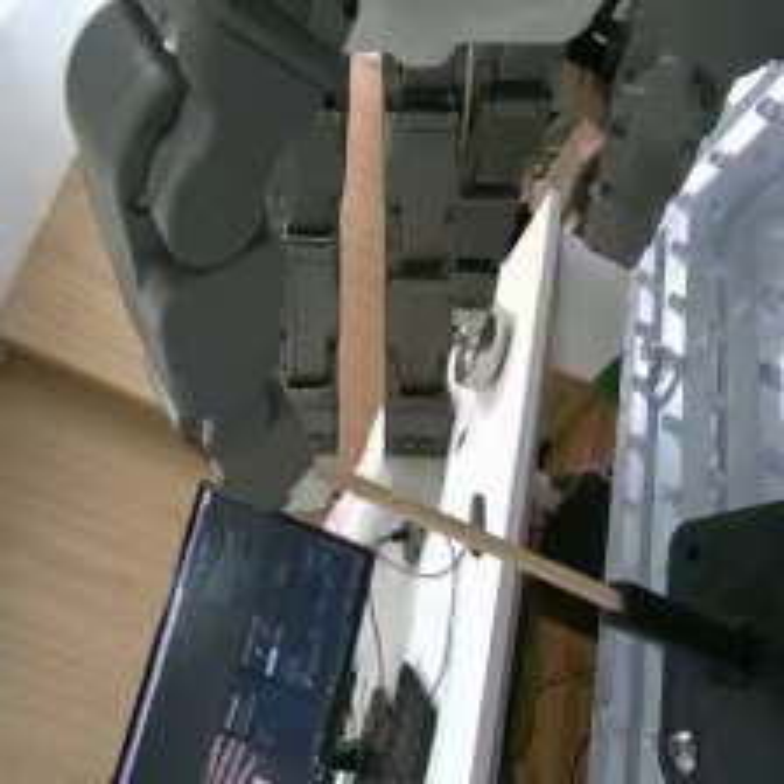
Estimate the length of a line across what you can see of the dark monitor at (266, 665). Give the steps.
Actual size ≈ 31.8 cm
Edge pixels: (160, 634), (348, 690)
Apparent size = √((348 − 160)² + (690 − 634)²) = 196 px
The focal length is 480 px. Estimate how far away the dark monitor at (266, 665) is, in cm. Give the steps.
Distance from the camera = focal length × actual size / apparent size = 480 × 31.8 / 196 = 77.9 cm
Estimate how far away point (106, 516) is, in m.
2.342
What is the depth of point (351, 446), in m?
2.514
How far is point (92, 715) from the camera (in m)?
2.135
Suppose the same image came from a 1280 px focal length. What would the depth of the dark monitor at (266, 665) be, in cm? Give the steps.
Distance from the camera = focal length × actual size / apparent size = 1280 × 31.8 / 196 = 207.7 cm
